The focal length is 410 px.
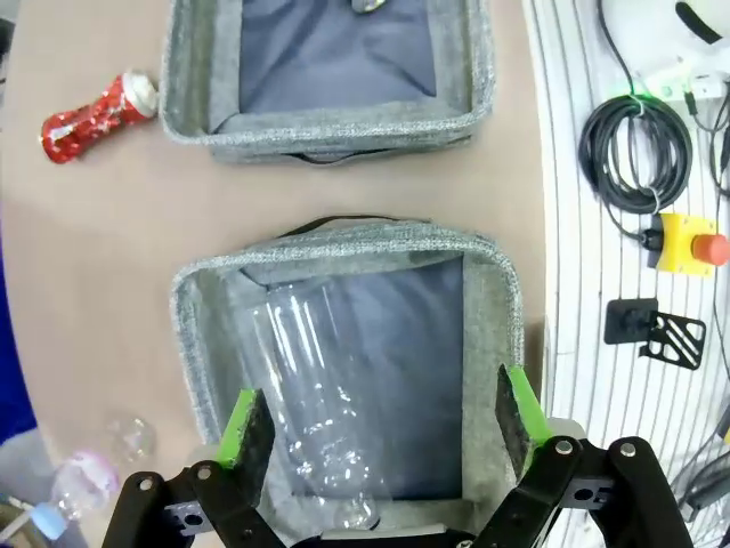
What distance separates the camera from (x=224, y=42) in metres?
0.302

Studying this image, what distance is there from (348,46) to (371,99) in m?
0.052

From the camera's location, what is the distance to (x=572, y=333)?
47.2 centimetres

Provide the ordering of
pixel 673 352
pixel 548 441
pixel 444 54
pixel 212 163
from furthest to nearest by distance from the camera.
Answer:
pixel 673 352
pixel 212 163
pixel 444 54
pixel 548 441

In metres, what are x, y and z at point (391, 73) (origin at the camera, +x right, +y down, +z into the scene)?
(0.022, -0.166, 0.304)

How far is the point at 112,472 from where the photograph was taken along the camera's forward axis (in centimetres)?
30.1

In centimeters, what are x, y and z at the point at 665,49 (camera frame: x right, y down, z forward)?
(33.3, -25.5, 31.7)

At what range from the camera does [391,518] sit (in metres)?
0.352

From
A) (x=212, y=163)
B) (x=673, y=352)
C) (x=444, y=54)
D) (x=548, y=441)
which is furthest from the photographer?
(x=673, y=352)

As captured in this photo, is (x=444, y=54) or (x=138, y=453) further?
(x=138, y=453)

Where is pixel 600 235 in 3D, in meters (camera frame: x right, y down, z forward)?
(0.290, -0.055, 0.451)

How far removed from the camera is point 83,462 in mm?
284

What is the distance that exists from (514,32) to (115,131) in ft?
1.250

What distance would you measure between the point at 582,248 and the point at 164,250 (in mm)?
462

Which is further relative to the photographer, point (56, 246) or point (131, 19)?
point (56, 246)

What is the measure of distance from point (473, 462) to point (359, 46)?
1.207 feet

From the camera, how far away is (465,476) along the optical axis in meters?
0.343

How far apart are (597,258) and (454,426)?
28.3 centimetres

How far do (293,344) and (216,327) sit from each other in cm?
7.2

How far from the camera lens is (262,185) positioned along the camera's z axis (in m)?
0.334

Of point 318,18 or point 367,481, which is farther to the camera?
point 367,481

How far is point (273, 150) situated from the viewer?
276mm

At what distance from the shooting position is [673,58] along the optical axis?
31.8 centimetres
